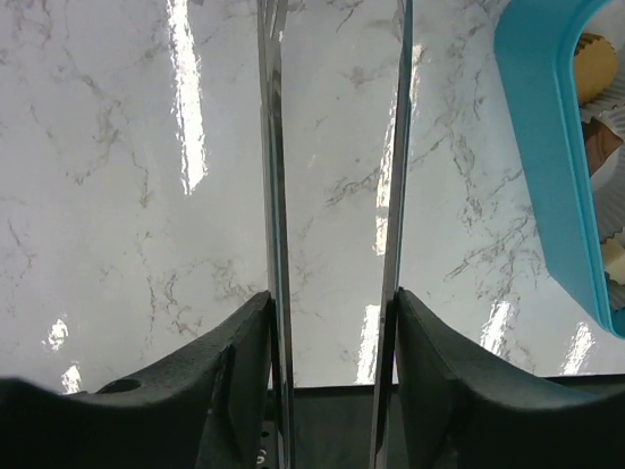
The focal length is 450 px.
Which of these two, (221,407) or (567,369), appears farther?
(567,369)

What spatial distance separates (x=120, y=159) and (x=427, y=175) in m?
0.157

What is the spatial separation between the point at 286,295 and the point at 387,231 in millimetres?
72

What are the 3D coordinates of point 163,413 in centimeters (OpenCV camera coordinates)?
(-1.9, 2.3, 5.7)

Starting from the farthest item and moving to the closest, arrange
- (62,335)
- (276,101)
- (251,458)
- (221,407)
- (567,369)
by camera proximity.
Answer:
(567,369) > (62,335) > (276,101) > (251,458) > (221,407)

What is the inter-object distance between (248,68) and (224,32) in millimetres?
18

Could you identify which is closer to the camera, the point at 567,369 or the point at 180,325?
the point at 180,325

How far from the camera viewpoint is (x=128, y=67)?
0.670ft

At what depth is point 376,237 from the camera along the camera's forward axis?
256 mm

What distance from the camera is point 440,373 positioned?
82 millimetres

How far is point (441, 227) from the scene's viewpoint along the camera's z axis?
10.11 inches

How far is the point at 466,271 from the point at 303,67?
0.513ft

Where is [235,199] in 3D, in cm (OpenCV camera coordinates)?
(-4.0, -1.8, 23.8)

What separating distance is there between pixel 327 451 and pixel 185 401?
0.305m

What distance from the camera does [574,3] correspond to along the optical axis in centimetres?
15.9

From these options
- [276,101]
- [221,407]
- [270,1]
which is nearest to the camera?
[221,407]

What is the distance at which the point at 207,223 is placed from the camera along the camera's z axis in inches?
9.59

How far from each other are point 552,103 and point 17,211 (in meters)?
0.257

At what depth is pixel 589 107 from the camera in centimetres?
20.4

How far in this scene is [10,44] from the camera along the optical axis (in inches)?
7.74

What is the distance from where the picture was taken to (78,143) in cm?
21.8

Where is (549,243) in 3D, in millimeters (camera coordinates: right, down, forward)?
(140, 5, 253)
